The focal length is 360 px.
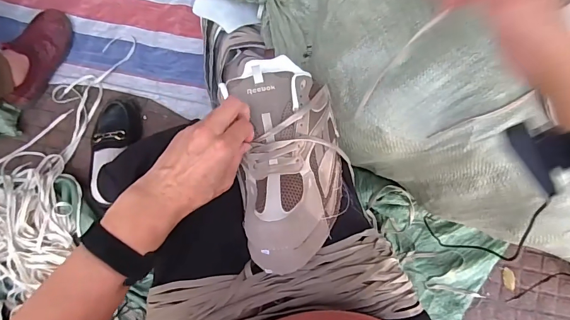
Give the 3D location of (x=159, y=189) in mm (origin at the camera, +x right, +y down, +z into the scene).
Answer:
(-117, 27, 336)

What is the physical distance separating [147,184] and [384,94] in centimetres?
33.4

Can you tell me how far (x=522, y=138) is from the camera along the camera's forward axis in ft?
1.086

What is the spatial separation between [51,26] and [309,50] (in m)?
0.628

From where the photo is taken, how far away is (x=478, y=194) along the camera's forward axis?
1.857 feet

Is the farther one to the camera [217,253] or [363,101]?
[363,101]

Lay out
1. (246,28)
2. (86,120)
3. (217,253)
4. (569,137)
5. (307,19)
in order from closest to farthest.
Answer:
(569,137) < (217,253) < (307,19) < (246,28) < (86,120)

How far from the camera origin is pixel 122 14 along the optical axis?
861 millimetres

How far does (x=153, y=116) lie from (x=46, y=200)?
0.281m

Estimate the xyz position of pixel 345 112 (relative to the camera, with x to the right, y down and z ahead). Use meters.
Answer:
(0.089, -0.069, 0.522)

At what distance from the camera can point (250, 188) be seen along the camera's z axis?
437mm

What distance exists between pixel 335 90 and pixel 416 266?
18.37 inches

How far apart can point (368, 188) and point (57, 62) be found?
0.765 meters

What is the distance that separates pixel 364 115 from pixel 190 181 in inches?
10.95

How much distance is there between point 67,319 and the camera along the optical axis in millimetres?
279

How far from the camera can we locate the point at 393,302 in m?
0.427

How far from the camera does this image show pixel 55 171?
2.581ft

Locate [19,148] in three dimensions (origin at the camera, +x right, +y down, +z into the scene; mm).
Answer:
(-611, -26, 825)

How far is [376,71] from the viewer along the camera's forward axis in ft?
1.639

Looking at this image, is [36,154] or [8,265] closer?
[8,265]

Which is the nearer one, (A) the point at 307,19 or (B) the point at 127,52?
(A) the point at 307,19

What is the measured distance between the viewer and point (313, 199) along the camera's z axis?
41.4 cm

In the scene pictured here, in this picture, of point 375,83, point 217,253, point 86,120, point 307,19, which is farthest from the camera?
point 86,120
